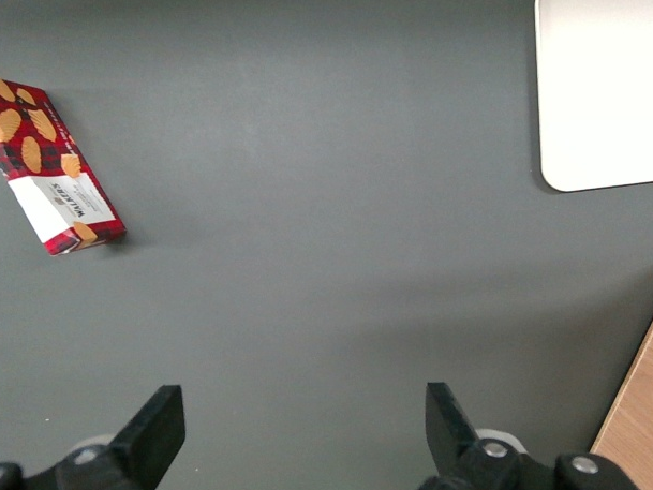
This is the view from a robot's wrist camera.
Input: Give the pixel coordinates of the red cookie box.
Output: (50, 168)
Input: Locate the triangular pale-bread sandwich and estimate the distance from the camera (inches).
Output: No triangular pale-bread sandwich in view, so I can't say.
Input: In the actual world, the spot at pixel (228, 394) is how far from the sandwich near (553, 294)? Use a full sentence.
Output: I'd need a view that shows the sandwich, and this one doesn't.
